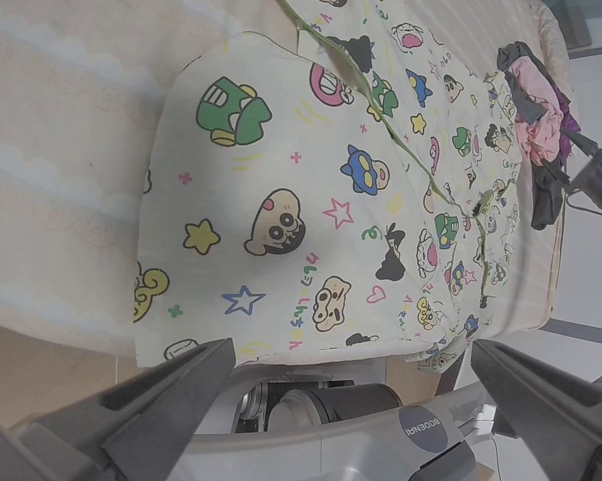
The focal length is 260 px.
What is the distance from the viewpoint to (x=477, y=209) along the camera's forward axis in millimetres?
352

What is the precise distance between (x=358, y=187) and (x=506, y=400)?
0.18 m

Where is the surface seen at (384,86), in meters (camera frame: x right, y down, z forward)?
(0.079, -0.156, 0.226)

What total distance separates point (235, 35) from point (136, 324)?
0.656ft

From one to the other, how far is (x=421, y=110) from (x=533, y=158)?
548 millimetres

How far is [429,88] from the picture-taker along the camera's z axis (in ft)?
0.86

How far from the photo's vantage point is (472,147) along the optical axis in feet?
1.09

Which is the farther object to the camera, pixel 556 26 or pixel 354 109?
pixel 556 26

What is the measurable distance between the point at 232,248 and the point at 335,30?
20.8 cm

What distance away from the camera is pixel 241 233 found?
0.551 feet

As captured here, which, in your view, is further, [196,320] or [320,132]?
[320,132]

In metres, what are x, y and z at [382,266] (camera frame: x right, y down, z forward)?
(0.076, 0.025, 0.237)

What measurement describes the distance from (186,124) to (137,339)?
13.5cm

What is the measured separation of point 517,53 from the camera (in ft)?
1.27

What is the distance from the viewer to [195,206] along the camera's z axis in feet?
0.51

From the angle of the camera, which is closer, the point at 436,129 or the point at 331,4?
the point at 331,4

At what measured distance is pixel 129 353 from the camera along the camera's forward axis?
16.8cm

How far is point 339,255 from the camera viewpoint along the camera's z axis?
21.1cm

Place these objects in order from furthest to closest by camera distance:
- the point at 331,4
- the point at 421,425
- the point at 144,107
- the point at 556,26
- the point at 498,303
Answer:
the point at 556,26 > the point at 498,303 > the point at 421,425 > the point at 331,4 > the point at 144,107

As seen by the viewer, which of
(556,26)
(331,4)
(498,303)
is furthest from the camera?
(556,26)

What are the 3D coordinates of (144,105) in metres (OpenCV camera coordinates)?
(-0.102, -0.082, 0.143)

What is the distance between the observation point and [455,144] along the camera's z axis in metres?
0.30

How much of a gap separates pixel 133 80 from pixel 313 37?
145 mm
